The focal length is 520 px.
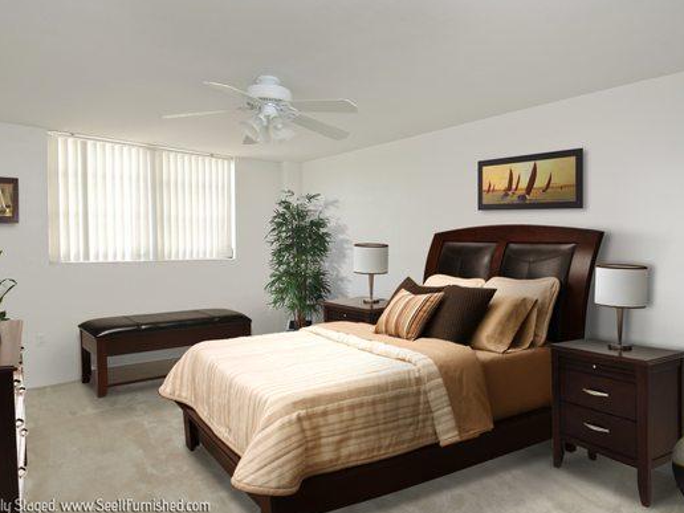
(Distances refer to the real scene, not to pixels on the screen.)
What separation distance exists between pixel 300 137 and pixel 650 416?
3.74 meters

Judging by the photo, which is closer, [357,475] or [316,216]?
[357,475]

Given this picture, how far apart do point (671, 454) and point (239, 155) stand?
5.15 m

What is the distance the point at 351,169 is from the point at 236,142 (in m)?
1.32

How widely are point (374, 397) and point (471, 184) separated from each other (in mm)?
2468

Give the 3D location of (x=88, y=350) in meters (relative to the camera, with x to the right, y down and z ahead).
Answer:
(-2.36, 0.88, 4.91)

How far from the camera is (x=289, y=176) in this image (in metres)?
6.80

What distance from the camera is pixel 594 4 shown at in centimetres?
220

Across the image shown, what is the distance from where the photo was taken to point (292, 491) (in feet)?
7.43

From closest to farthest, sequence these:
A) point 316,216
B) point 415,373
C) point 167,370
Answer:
point 415,373, point 167,370, point 316,216

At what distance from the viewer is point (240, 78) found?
126 inches

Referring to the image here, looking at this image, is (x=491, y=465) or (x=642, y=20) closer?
(x=642, y=20)

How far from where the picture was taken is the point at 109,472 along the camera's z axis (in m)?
3.15

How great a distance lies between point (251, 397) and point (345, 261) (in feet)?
12.0

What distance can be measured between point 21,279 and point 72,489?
2.65m

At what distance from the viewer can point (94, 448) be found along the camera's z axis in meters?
3.52

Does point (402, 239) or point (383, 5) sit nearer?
point (383, 5)

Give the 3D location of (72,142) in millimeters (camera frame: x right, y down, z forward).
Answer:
(-2677, -1132, 5246)

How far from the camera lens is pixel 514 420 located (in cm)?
319

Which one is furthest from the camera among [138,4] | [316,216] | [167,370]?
[316,216]

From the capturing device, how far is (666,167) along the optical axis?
3.17m

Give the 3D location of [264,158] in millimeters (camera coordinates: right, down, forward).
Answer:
(-962, -1220, 6520)

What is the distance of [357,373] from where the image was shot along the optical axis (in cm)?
275
